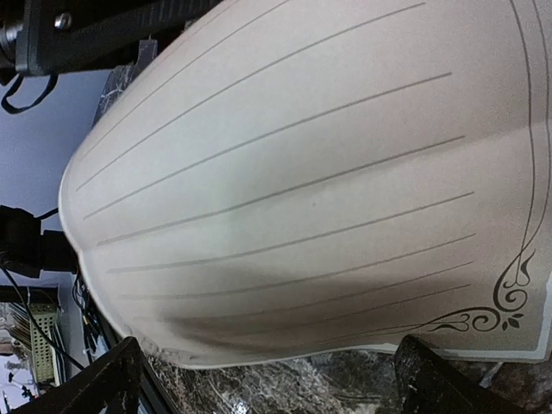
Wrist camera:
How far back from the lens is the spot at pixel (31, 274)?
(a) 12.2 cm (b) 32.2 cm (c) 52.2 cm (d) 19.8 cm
b
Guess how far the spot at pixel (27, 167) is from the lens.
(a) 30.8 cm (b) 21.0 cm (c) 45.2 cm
c
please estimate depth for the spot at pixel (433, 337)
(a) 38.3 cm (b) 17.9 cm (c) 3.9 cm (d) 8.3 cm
d
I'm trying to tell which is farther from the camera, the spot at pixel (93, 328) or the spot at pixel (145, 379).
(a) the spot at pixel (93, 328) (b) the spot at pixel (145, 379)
a
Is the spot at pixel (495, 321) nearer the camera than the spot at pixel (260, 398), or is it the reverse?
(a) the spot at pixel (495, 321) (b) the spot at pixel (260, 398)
a
